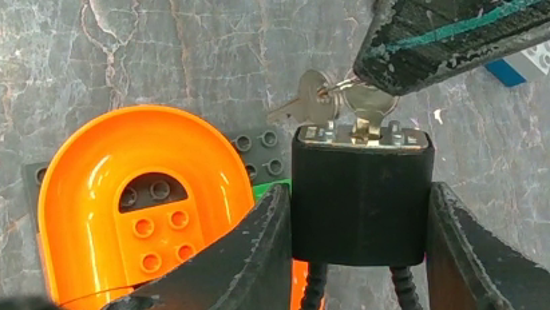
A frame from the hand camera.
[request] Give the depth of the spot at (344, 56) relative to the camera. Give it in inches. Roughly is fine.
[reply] Approximately 15 in
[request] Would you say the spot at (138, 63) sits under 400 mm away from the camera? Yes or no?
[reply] Yes
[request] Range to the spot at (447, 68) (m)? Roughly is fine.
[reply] Approximately 0.12 m
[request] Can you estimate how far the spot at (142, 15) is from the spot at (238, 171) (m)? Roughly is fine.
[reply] Approximately 0.10 m
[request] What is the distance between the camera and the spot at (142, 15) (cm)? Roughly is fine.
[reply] Approximately 32 cm
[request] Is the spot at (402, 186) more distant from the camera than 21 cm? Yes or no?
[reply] No
